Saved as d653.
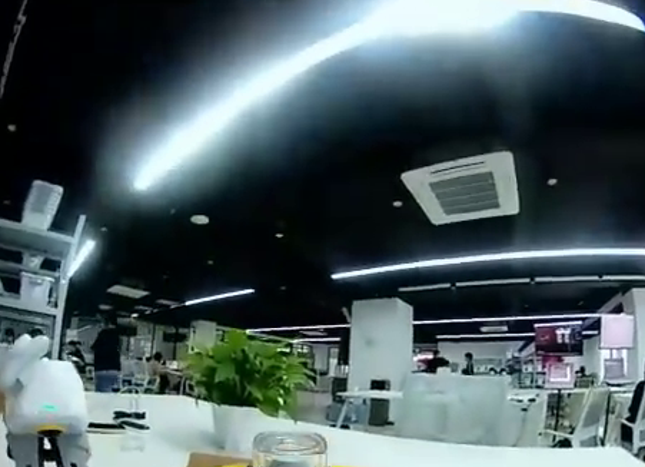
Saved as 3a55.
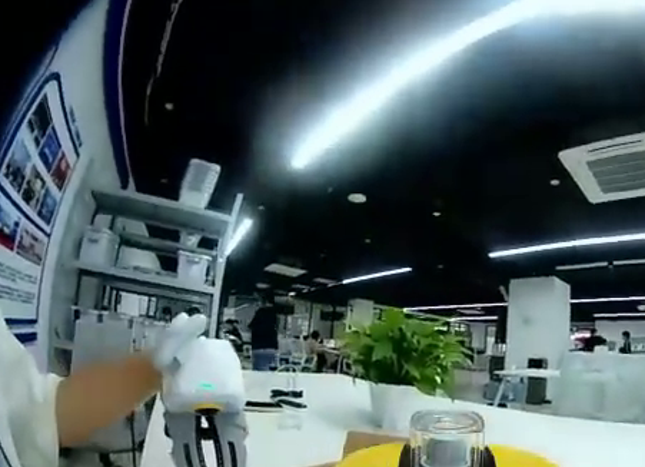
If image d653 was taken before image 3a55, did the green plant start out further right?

No

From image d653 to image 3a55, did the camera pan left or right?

Left

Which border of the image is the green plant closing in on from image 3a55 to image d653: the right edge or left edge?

Left edge

